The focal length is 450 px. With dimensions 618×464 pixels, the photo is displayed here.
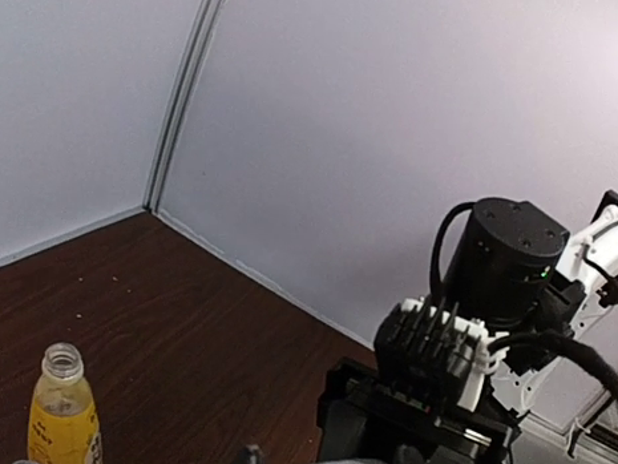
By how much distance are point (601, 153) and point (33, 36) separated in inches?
33.85

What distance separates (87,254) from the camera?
714 millimetres

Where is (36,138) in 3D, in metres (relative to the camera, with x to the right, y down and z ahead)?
(-0.416, -0.142, 0.588)

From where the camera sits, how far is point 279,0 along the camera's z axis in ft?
2.436

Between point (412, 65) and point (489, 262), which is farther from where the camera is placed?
point (412, 65)

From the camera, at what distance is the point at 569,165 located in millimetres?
627

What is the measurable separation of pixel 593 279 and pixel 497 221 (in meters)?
0.173

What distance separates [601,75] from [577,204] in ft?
0.701

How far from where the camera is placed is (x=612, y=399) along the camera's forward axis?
0.663m

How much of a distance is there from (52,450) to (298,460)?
32.7cm

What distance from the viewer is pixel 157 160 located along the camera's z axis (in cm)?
91.1

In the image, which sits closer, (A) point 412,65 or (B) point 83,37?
(B) point 83,37

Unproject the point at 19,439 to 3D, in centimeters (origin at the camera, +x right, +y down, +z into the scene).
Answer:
(-32.2, 22.7, 38.8)

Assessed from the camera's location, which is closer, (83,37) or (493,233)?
(493,233)

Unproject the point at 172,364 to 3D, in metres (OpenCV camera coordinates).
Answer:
(-0.192, 0.185, 0.587)

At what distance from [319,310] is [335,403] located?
0.682 meters

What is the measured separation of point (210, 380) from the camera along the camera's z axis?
589 mm

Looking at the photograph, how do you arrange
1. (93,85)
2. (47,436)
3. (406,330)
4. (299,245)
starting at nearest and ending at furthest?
(406,330) < (47,436) < (93,85) < (299,245)

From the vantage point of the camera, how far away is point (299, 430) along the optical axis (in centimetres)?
56.9

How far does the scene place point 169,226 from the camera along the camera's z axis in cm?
89.4

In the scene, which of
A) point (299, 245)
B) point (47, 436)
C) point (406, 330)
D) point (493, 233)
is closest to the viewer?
point (406, 330)

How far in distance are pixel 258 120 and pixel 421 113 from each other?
30.4cm

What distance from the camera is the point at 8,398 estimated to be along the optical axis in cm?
42.3
